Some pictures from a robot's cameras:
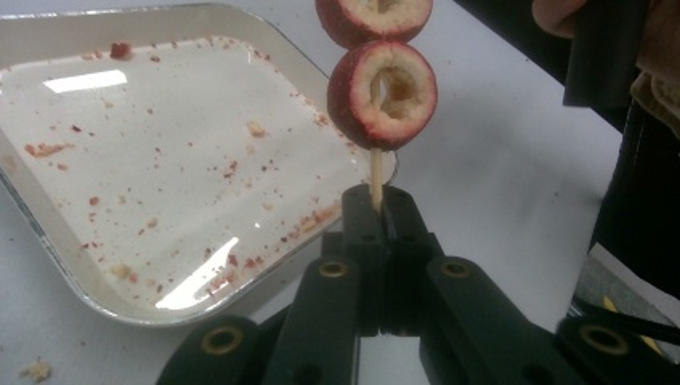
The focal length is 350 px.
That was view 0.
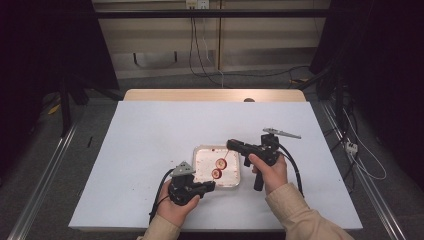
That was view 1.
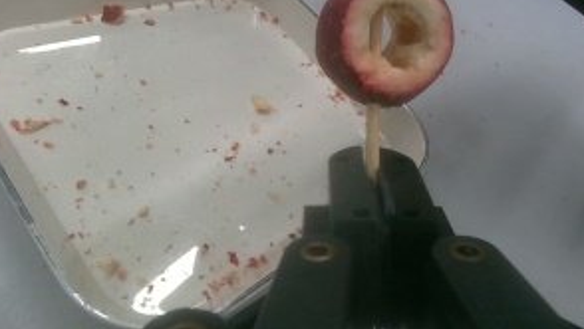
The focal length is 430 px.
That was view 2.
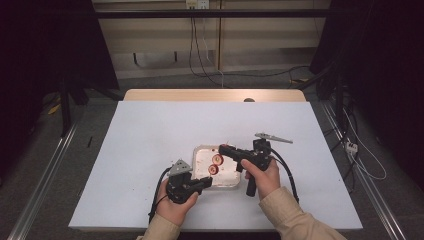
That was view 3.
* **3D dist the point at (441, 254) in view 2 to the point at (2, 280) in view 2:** 11.9 centimetres.
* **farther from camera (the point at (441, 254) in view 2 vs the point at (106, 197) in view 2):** The point at (106, 197) in view 2.
